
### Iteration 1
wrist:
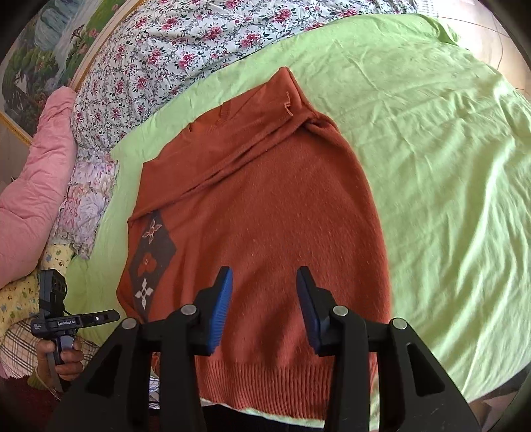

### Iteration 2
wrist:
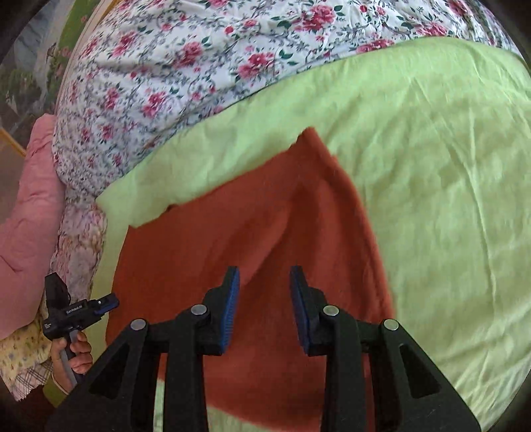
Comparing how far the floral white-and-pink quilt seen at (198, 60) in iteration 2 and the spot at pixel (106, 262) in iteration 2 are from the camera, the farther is the spot at pixel (106, 262) in iteration 2.
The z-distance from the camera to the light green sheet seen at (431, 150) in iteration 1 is 6.1 inches.
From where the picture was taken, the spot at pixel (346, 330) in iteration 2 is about 2.6 inches away.
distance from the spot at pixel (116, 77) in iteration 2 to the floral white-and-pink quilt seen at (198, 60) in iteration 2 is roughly 6.1 inches
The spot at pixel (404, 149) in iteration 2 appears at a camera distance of 6.1 inches.
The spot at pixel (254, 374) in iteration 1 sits 5.9 inches from the camera.
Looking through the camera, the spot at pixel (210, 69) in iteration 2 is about 8.8 inches away.
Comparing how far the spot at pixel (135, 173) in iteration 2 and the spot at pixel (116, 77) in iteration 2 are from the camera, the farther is the spot at pixel (135, 173) in iteration 2.
